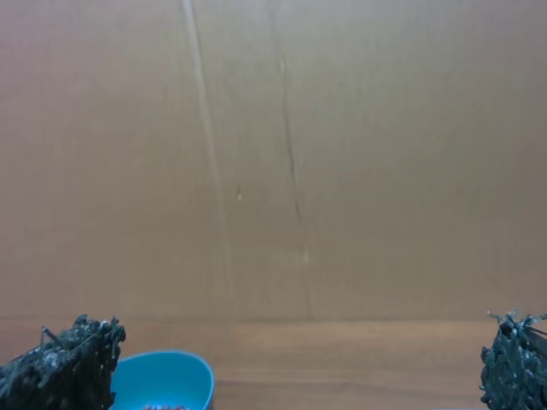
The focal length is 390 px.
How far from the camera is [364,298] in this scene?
60.6cm

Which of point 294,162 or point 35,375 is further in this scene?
point 294,162

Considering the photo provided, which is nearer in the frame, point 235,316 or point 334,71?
point 334,71

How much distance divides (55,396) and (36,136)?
31.91 inches

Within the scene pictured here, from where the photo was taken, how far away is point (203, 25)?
60.4 centimetres

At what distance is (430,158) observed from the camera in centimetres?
53.0

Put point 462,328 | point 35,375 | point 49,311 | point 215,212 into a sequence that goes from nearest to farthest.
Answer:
point 35,375, point 462,328, point 215,212, point 49,311

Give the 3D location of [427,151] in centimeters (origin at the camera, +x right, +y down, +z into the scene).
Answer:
(22.0, -7.7, 52.9)

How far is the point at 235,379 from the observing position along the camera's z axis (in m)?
0.533

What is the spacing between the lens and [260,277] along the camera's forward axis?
2.175 ft

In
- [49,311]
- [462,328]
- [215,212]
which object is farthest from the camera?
[49,311]

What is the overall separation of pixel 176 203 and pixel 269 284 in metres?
0.216

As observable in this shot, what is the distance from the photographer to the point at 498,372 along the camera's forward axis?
3.54 inches

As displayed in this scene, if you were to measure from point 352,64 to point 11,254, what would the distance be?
31.13 inches

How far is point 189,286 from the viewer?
71.6 centimetres

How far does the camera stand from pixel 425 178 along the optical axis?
1.764ft

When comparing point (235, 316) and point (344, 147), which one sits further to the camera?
point (235, 316)

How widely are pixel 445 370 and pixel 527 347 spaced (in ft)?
1.488

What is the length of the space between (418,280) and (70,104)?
0.670 meters

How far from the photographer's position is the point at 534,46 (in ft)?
1.504

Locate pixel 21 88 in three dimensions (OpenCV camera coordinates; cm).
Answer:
(-46.3, -21.6, 74.9)

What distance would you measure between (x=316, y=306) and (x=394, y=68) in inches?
15.37

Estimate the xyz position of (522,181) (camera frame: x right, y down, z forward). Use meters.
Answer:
(0.340, -0.032, 0.495)
